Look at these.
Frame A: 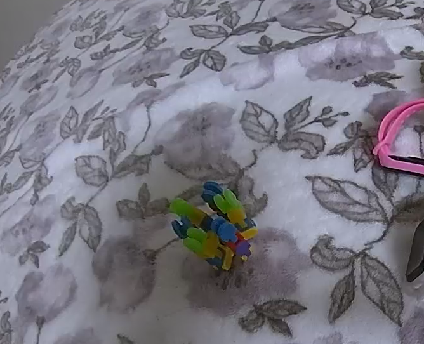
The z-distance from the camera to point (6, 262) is 307 millimeters.
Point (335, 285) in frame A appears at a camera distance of 194 millimeters.
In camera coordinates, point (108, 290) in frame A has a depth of 245 millimeters.
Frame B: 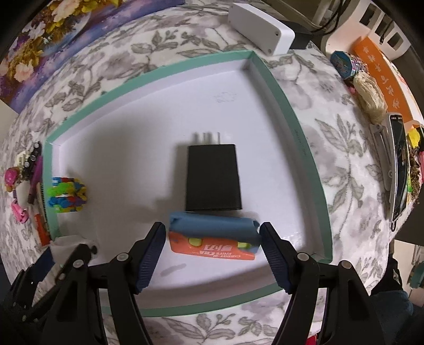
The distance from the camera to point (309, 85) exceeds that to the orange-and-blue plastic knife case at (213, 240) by 50 millimeters.
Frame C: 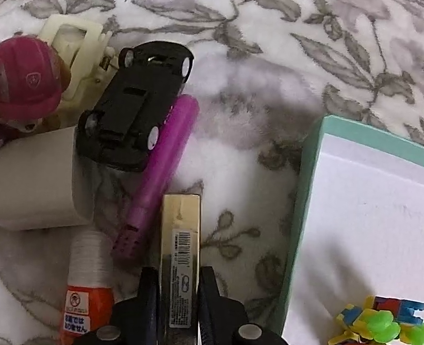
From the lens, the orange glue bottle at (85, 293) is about 100 millimeters away.
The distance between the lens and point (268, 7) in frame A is 394 millimeters.
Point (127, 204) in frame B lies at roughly 144 millimeters from the camera.
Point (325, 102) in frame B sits 153 millimeters from the camera.
